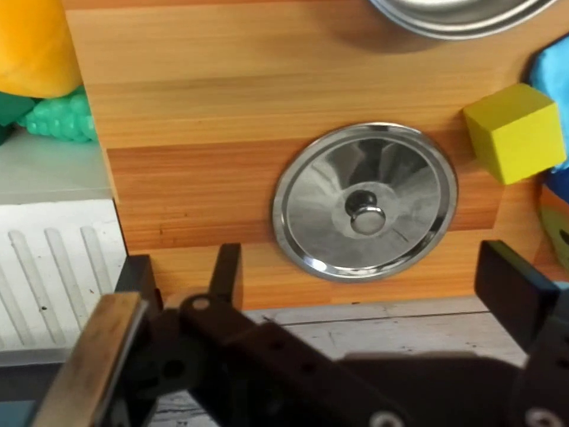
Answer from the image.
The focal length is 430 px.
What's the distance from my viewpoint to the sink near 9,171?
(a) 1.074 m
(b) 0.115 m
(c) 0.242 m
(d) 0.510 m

(c) 0.242 m

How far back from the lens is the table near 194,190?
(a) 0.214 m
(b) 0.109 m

(a) 0.214 m

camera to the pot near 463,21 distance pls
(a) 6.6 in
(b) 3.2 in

(a) 6.6 in

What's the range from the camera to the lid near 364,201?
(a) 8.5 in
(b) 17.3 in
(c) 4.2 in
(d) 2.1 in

(a) 8.5 in

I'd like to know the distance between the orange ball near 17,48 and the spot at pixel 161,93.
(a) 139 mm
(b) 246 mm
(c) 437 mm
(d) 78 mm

(d) 78 mm

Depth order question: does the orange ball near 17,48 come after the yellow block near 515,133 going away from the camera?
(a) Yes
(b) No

(a) Yes

